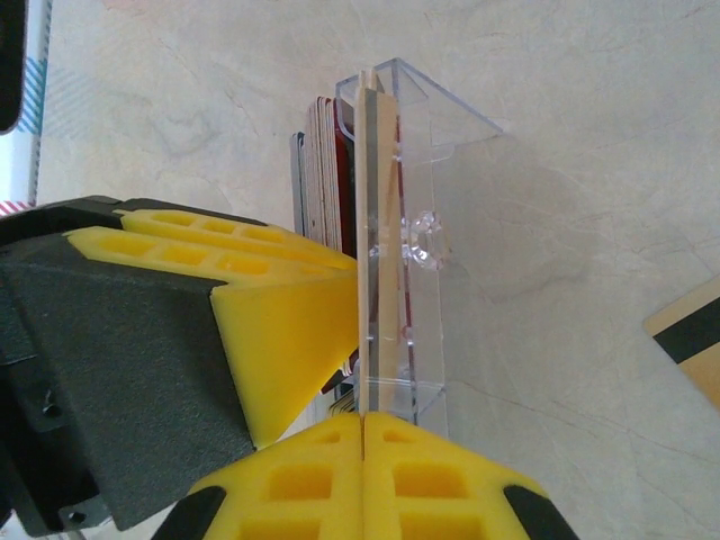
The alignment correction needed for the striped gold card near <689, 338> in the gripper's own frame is 4.9 in right and 0.9 in down.
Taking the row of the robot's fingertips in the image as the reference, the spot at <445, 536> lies below it.
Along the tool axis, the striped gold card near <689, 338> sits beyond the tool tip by 2.7 in.
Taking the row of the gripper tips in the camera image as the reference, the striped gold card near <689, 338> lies above it.
